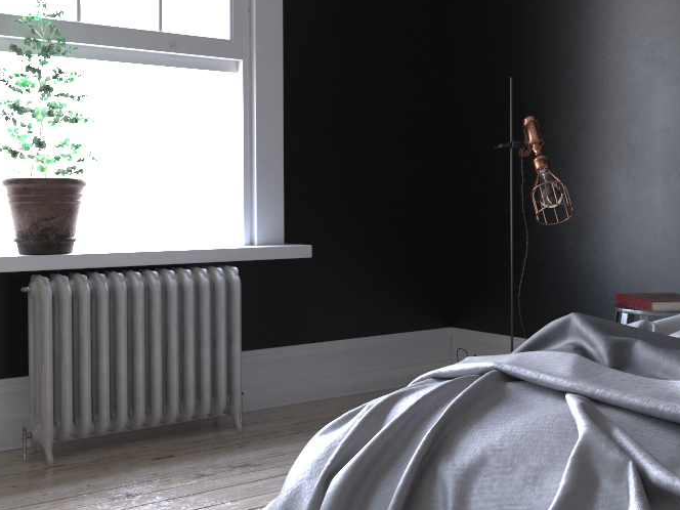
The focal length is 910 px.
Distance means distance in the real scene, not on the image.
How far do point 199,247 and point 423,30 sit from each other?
6.97ft

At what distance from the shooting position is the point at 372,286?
552 centimetres

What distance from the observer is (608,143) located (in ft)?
16.1

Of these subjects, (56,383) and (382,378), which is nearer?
(56,383)

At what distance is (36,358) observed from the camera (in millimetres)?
4021

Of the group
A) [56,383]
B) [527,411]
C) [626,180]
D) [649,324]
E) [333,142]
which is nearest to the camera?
[527,411]

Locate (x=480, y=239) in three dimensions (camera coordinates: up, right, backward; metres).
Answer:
(0.10, 0.88, -5.70)

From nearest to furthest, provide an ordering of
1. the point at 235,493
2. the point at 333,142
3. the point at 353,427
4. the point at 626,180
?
the point at 353,427 < the point at 235,493 < the point at 626,180 < the point at 333,142

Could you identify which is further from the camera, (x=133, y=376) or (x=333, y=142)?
(x=333, y=142)

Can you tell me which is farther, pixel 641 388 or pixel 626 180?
pixel 626 180

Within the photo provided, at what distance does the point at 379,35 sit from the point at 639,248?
1.98m

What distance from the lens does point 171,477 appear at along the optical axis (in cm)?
379

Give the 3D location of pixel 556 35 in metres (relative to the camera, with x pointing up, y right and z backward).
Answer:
(1.25, 1.23, -5.16)

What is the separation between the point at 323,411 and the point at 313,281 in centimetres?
75

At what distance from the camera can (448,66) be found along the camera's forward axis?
19.1 ft

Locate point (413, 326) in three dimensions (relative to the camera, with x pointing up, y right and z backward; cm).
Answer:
(-45, 46, -574)

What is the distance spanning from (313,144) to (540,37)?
145 centimetres

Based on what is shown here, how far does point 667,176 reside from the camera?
465cm

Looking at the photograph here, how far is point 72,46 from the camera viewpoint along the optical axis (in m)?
4.27

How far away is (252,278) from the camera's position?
16.4 ft

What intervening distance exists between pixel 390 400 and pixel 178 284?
7.23 feet

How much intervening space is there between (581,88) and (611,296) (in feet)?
3.80

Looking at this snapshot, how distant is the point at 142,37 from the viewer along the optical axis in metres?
4.43
